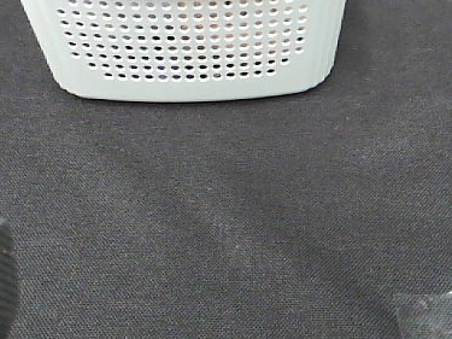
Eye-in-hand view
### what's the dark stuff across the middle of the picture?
dark grey woven fabric

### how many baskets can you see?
there's one basket.

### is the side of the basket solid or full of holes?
full of holes

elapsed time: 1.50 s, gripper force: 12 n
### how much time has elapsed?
1.50 s

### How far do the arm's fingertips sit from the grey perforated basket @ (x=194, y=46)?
319 mm

